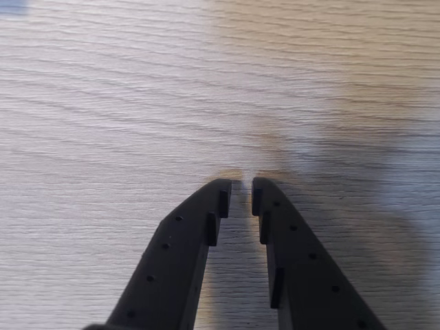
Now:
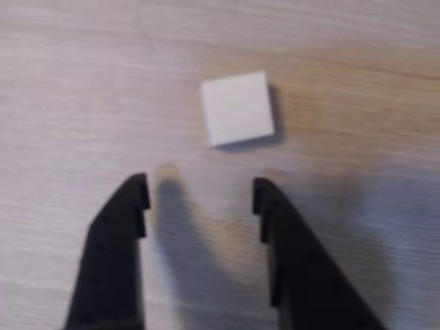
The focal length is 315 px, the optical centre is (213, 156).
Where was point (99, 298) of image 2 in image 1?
on the gripper
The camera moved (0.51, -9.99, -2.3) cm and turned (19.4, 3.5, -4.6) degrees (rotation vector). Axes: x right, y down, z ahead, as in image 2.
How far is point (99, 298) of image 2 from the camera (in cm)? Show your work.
In image 1: it moves with the camera, so can't triangulate
Depth by eye: about 6.7 cm
